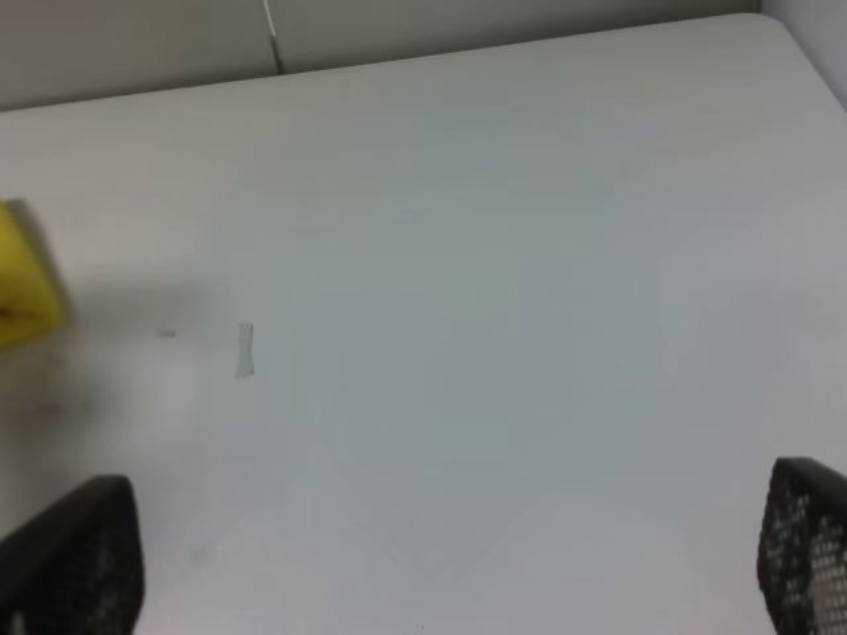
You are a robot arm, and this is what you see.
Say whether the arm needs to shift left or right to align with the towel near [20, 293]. Left.
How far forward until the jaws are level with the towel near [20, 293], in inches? 13.9 inches.
